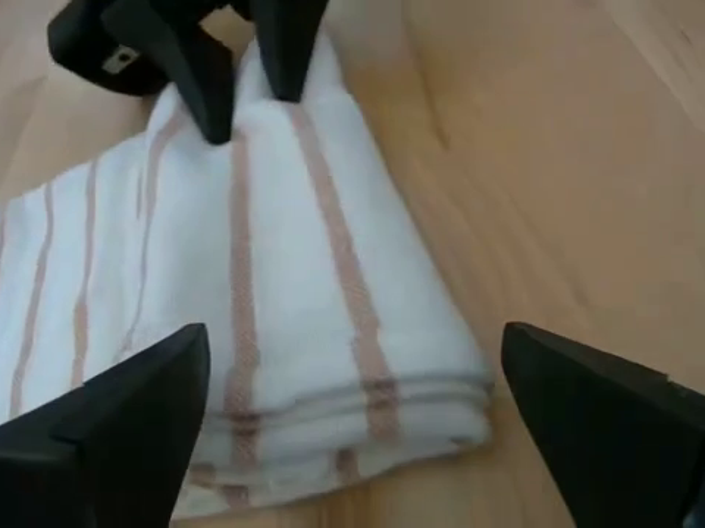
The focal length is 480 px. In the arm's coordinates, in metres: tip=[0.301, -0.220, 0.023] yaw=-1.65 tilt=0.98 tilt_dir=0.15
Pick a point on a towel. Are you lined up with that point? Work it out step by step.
Towel: at (246, 235)
Going straight down, the gripper lands at: (371, 379)
Gap right in the picture ≈ -0.040 m
Gap up in the picture ≈ 0.057 m
Picture right, in the arm's axes = (cos(yaw), sin(yaw)) = (cos(-1.65), sin(-1.65)) = (-0.079, -0.997)
Picture up, in the arm's axes = (-sin(yaw), cos(yaw)) = (0.997, -0.079)
Move = gap right * picture right + gap up * picture up = -0.040 * (-0.079, -0.997) + 0.057 * (0.997, -0.079) = (0.060, 0.035) m
Target = tip + move = (0.301, -0.220) + (0.060, 0.035) = (0.361, -0.185) m
Distance to move = sqrt(0.060^2 + 0.035^2) = 0.069 m
Lined up (within 0.02 m)? 0.069 >= 0.02, so no
